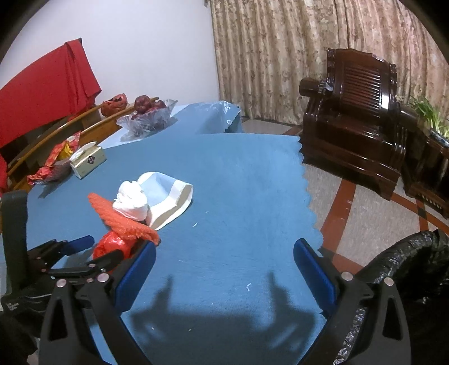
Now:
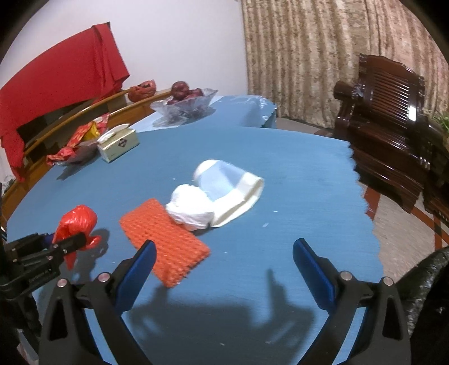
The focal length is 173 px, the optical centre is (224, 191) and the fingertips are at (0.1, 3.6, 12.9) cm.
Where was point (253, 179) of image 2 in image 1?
[182, 186]
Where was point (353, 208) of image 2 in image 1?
[291, 202]
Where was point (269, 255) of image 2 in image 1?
[196, 252]
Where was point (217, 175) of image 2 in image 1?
[154, 185]
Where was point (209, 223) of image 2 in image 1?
[148, 227]
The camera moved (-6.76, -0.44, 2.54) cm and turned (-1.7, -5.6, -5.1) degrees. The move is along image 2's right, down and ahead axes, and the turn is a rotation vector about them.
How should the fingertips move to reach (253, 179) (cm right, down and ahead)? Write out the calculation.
Same point in image 1: (182, 186)
Lens distortion: small
With the camera's turn undone = (182, 186) rotated by (1.7, 5.6, 5.1) degrees = (200, 178)
Disparity in x = 200 - 253 = -53 px
Pixels from centre = 200 - 224 = -24 px
Depth = (focal length * move right - pixels from centre * move ahead) / disparity = (173 * (-6.76) - (-24) * 2.54) / (-53) = (-1169.48 - (-60.96)) / (-53) = -1108.52 / (-53) = 20.9 cm
Right of the camera = (x - centre x) * depth / focal length = (253 - 224) * 20.9 / 173 = 3.5 cm
Down from the camera = (y - centre y) * depth / focal length = (179 - 191) * 20.9 / 173 = -1.4 cm
From the fingertips = (right, down, depth) - fingertips = (3.5, -1.4, 20.9) - (0.1, 3.6, 12.9) = (3.4, -5.0, 8.0) cm
Between the fingers? no
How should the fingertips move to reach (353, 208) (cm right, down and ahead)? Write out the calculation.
Same point in image 1: (291, 202)
Lens distortion: too large to triangulate
Depth ≈ 19.7 cm
Right of the camera ≈ 18.6 cm
Down from the camera ≈ 2.4 cm
From the fingertips = (right, down, depth) - fingertips = (18.6, 2.4, 19.7) - (0.1, 3.6, 12.9) = (18.5, -1.2, 6.8) cm
Between the fingers? no
